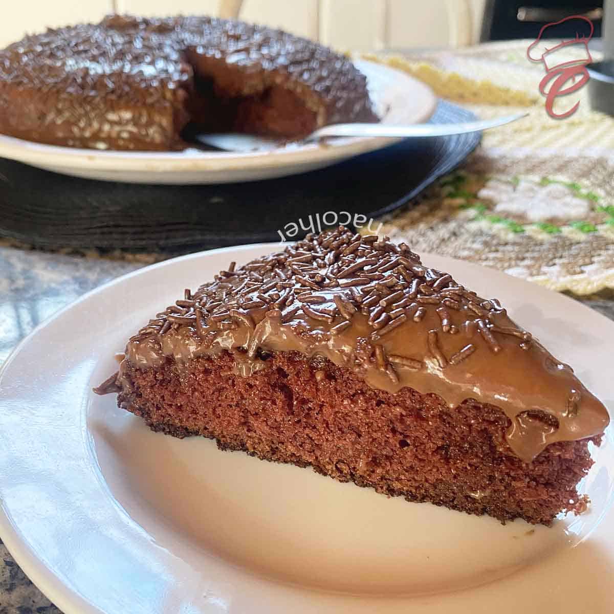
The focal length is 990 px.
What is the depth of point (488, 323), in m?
0.212
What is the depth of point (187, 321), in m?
0.226
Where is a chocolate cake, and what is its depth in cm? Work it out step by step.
Pixel: (368, 378)
Endpoints: (140, 330), (600, 437)
Apparent size = √((600 − 140)² + (437 − 330)²) = 472 px
Real size ≈ 10.5 cm
Distance = focal length × real size ÷ apparent size = 990 × 10.5 ÷ 472 = 22.0 cm
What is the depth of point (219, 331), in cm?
22.1
